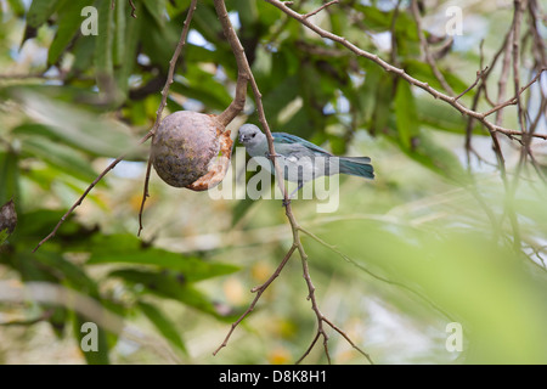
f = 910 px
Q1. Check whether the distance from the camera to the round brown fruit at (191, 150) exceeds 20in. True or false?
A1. True

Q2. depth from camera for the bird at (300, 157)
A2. Close to 103.6cm.

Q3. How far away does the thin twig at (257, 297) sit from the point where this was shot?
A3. It's 103.8cm away.

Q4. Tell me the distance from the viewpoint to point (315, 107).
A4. Roughly 151.1cm from the viewpoint.

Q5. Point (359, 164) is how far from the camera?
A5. Looks like 103.6cm.

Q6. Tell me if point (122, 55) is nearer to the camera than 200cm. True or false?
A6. True

